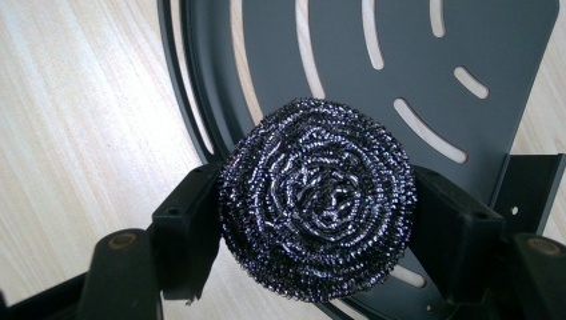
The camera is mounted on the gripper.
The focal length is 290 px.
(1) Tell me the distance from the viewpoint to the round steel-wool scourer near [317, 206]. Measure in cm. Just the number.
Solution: 6.8
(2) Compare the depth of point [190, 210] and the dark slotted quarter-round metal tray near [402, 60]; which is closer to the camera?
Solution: point [190, 210]
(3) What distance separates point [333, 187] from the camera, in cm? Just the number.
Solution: 6.8
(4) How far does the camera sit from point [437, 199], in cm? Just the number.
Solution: 7.4
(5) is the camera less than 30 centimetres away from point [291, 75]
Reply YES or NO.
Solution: YES
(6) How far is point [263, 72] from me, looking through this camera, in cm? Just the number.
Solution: 17.8
